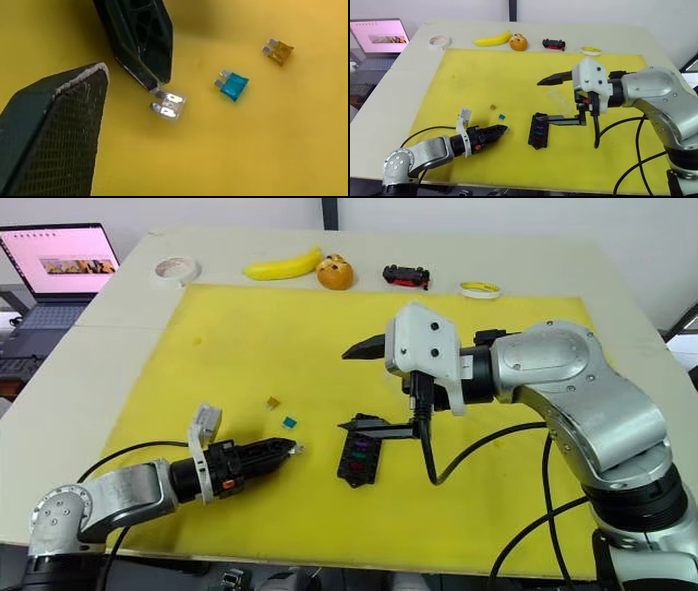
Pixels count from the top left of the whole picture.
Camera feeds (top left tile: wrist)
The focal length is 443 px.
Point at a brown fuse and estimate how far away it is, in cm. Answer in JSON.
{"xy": [279, 52], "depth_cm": 30.4}
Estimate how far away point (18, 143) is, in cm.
6.4
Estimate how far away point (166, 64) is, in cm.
23.4
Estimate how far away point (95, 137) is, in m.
0.10
